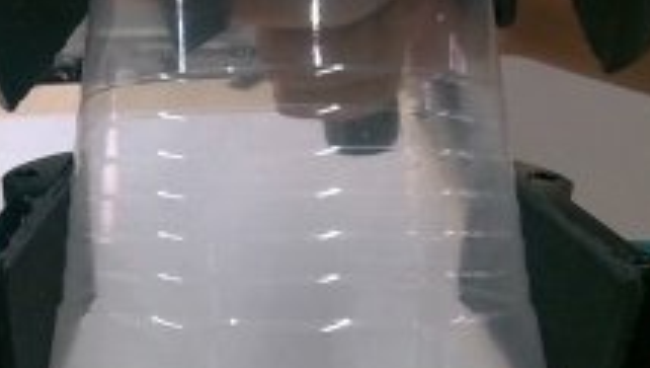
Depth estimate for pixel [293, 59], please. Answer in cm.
7.7 centimeters
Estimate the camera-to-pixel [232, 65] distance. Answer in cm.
7.6 centimeters
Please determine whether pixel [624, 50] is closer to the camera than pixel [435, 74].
no
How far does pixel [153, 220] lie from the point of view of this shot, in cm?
7.3 centimeters
